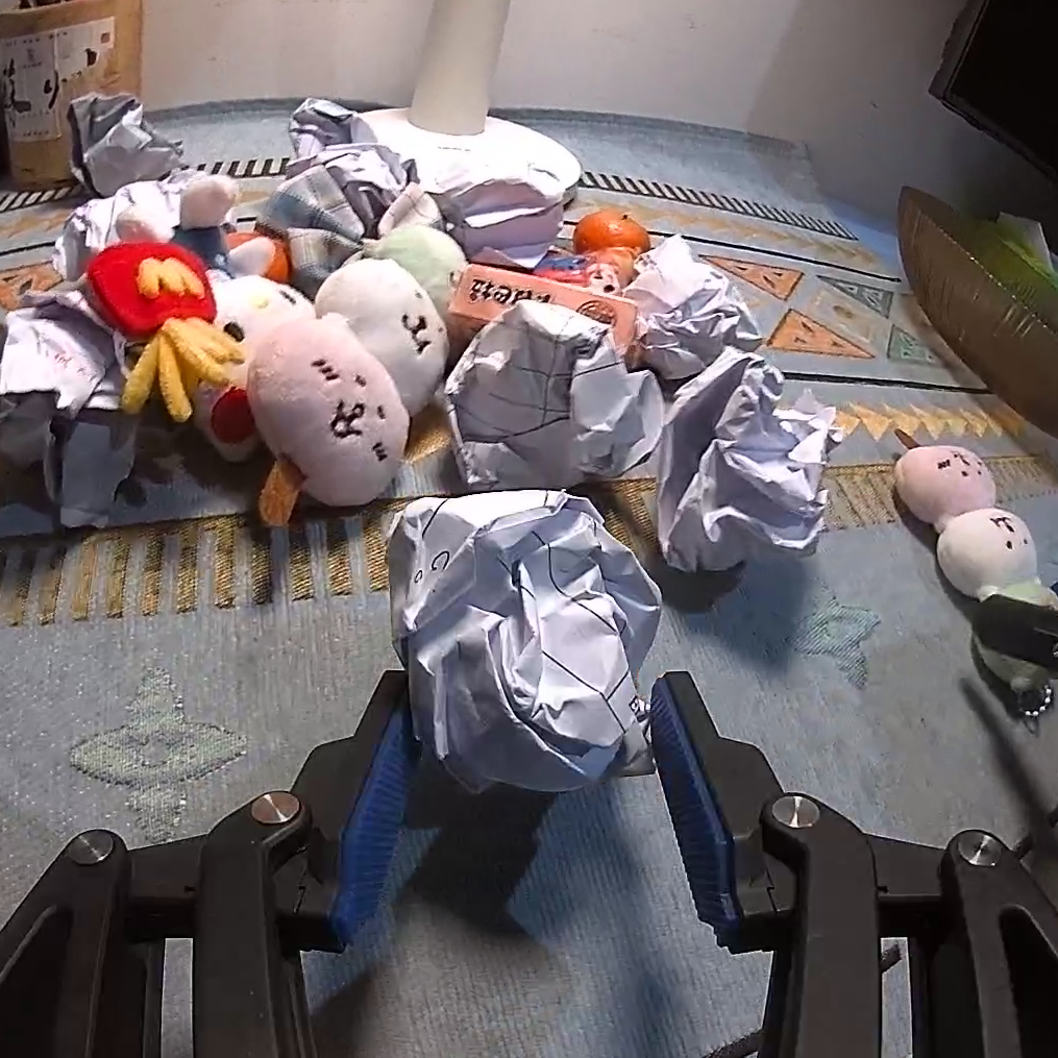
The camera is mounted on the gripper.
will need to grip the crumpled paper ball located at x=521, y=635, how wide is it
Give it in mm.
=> about 49 mm
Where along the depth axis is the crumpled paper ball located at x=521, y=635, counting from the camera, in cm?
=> about 10.5 cm
